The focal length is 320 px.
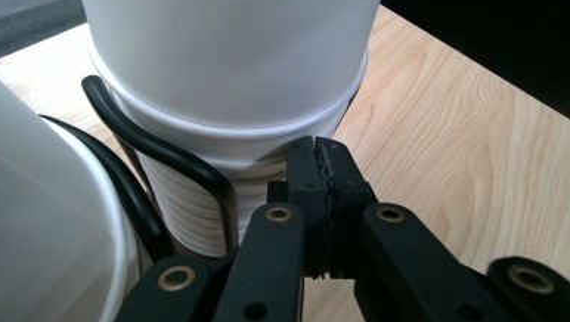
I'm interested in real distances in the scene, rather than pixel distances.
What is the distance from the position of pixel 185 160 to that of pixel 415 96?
27.1 cm

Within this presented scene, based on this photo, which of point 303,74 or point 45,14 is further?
point 45,14

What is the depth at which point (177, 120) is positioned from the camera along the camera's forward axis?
9.8cm

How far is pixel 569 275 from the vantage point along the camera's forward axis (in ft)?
0.783

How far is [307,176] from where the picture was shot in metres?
0.084

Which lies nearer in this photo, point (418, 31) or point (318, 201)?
point (318, 201)

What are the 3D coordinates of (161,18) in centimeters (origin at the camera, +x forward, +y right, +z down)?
(7.4, -2.9, -3.3)

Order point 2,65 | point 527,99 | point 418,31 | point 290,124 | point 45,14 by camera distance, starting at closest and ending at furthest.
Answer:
point 290,124
point 2,65
point 527,99
point 418,31
point 45,14

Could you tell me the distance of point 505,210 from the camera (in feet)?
0.852

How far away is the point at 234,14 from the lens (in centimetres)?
7.2

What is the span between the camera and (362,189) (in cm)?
8.2

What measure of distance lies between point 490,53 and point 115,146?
80.2 cm

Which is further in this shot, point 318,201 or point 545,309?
point 318,201

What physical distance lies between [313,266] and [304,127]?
3.8 cm

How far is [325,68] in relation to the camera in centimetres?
9.3

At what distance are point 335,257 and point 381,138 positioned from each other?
0.696 ft

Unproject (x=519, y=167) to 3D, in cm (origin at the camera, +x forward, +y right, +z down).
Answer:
(28.6, 20.9, 0.6)

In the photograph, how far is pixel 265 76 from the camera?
0.284 feet

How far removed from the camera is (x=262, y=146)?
9.3 cm

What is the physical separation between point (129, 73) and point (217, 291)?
67 mm

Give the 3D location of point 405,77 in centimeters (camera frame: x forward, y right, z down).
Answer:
(32.8, 12.3, -8.5)

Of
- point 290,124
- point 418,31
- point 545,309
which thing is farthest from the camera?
point 418,31

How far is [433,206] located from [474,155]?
0.074m
